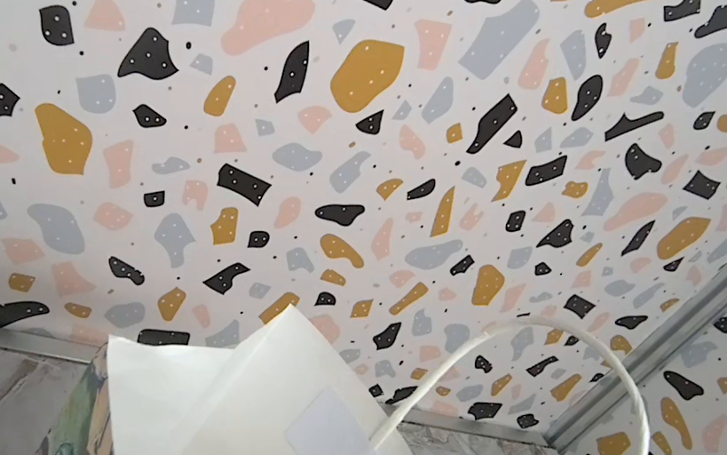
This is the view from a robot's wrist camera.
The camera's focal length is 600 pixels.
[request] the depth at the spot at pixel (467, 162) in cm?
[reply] 62
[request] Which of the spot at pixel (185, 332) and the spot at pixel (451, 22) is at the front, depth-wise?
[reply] spot at pixel (451, 22)
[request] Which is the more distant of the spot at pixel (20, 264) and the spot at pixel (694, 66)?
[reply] spot at pixel (694, 66)
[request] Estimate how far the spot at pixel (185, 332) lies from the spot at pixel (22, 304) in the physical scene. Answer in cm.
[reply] 17
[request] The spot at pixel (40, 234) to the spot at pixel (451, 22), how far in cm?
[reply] 39
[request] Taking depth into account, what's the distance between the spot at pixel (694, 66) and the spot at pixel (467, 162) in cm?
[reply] 24
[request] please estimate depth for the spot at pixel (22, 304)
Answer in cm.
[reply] 51
